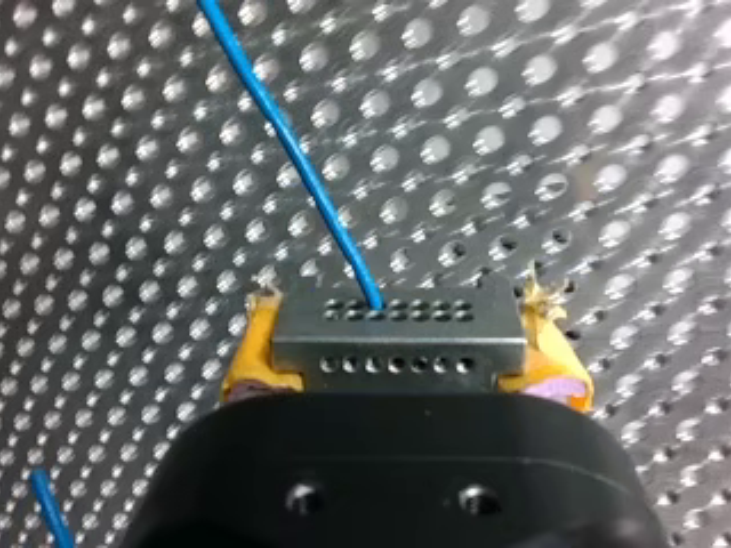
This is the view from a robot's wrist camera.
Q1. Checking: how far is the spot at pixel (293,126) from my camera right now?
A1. 10.5 inches

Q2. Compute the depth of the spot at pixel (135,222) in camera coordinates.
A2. 11.9 inches

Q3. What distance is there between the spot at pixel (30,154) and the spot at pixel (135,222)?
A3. 2.2 inches

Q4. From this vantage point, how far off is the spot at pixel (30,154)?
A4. 12.1 inches

